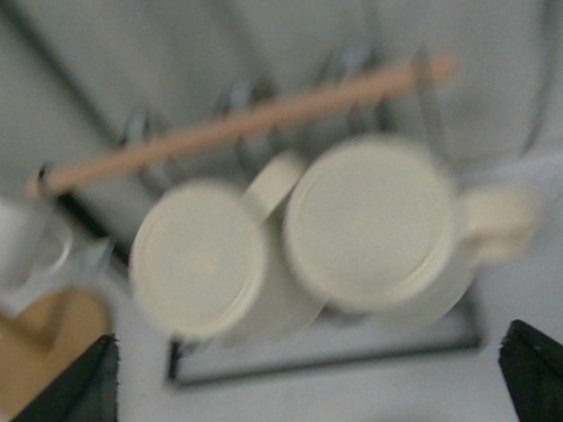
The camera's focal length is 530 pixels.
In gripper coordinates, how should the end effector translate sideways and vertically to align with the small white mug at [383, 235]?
46 millimetres to the right and 38 millimetres down
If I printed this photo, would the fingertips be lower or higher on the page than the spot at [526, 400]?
higher
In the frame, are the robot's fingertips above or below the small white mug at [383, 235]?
below
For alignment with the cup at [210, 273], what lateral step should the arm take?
23 millimetres to the left
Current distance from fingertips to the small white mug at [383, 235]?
115 millimetres
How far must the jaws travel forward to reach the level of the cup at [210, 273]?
113 millimetres
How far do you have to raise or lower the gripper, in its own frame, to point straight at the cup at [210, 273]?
66 millimetres down
